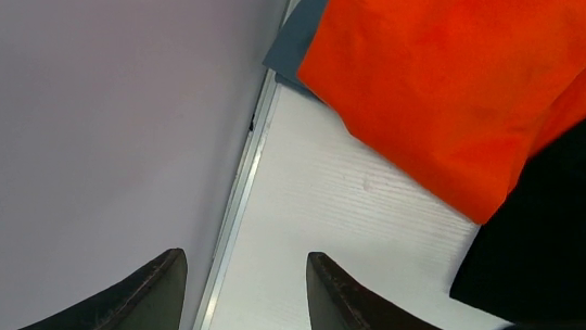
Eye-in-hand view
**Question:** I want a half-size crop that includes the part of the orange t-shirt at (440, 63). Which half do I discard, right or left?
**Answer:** left

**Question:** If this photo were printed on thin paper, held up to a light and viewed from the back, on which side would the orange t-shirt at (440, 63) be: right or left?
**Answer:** left

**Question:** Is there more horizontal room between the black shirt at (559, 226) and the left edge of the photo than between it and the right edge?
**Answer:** yes

